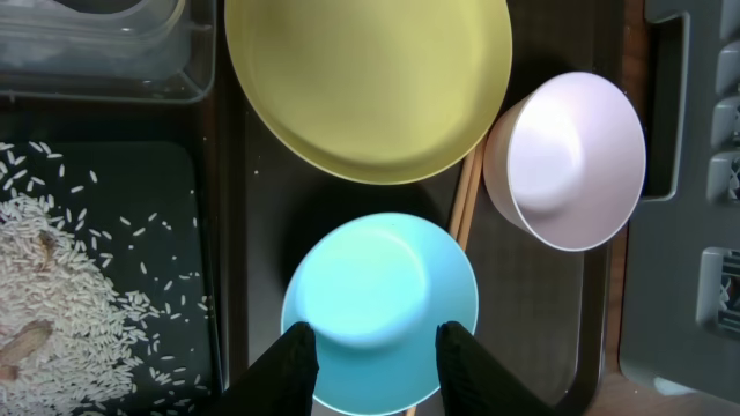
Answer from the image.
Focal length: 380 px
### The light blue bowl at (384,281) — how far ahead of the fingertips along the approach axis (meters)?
0.140

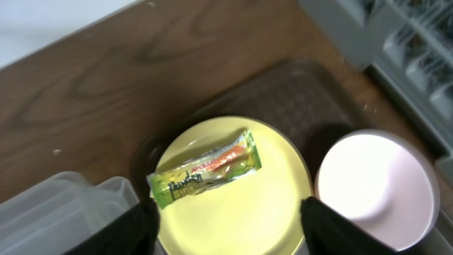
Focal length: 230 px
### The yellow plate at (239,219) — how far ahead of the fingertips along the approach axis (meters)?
0.128

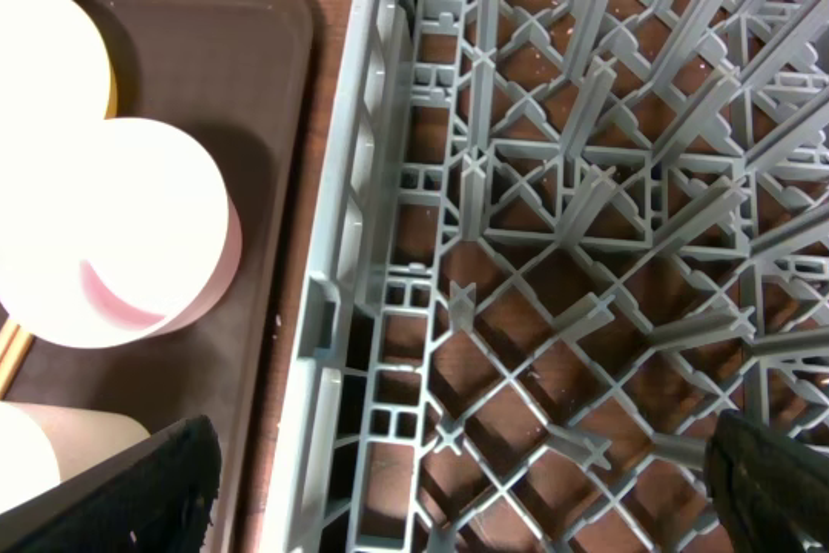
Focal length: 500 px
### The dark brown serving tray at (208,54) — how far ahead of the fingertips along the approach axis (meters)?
0.279

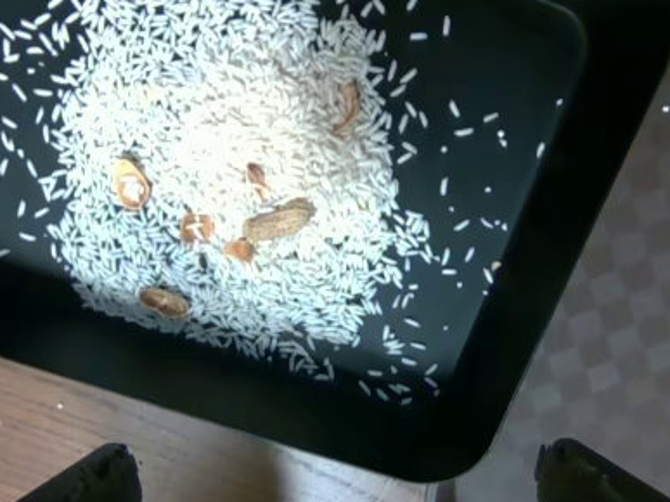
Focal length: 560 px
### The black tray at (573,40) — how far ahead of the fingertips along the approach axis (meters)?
0.146

